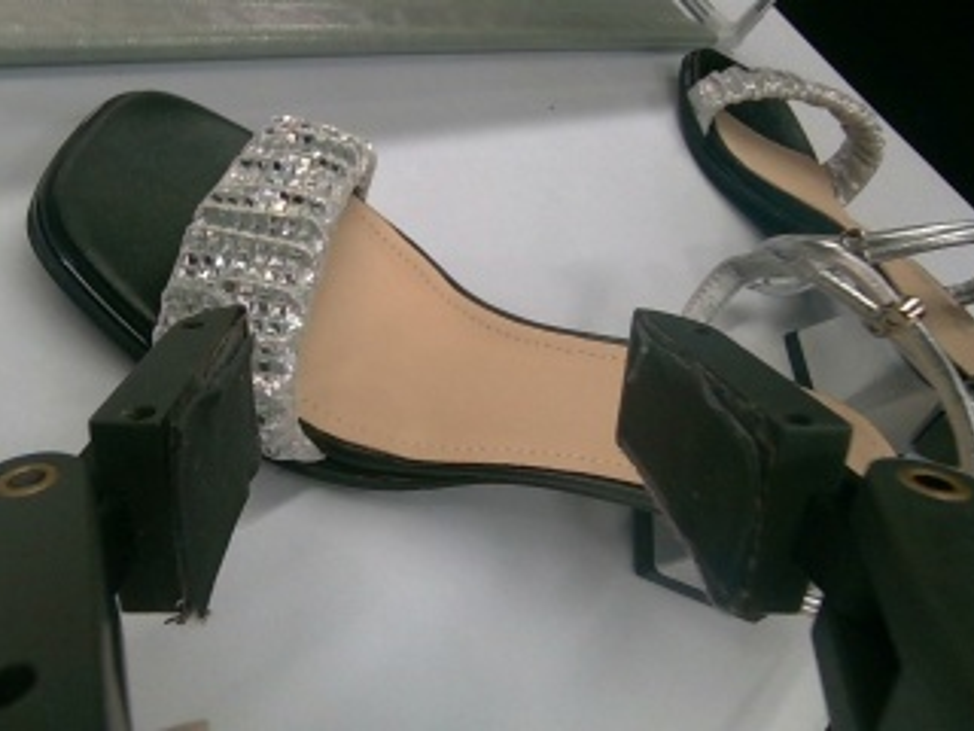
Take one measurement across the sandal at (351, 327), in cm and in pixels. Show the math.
Real size ≈ 15.4 cm
Edge pixels: (85, 123), (563, 489)
Size in the image = √((563 - 85)² + (489 - 123)²) = 602 px
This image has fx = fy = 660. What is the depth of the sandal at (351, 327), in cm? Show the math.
Depth = focal length · real size / size in the image = 660 · 15.4 / 602 = 16.9 cm
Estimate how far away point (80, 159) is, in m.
0.164
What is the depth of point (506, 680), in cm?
16.0
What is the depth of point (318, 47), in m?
0.249
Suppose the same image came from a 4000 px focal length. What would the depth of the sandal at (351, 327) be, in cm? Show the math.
Depth = focal length · real size / size in the image = 4000 · 15.4 / 602 = 102.3 cm
